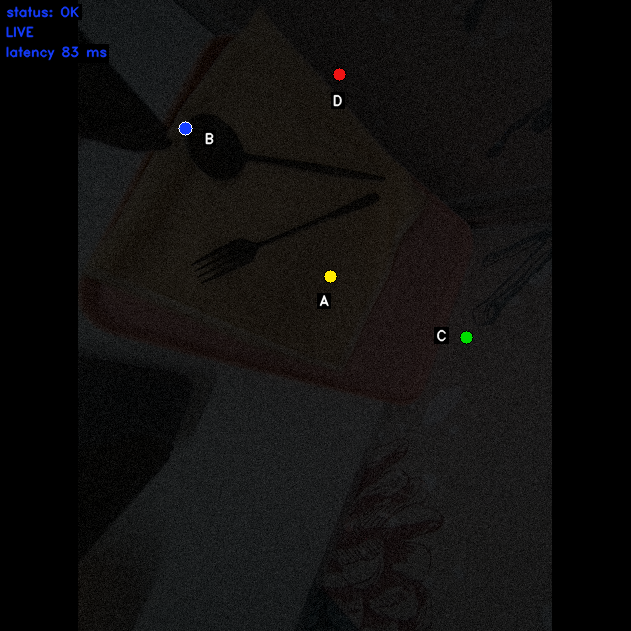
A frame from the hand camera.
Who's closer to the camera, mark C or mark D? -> Mark D sits closer.
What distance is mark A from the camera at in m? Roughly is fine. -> It's 0.33 meters away.
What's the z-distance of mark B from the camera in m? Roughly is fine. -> Its depth is about 0.23 meters.
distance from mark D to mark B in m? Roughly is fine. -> They're about 0.18 meters apart.
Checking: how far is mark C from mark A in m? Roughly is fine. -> Roughly 0.20 meters in a straight line.
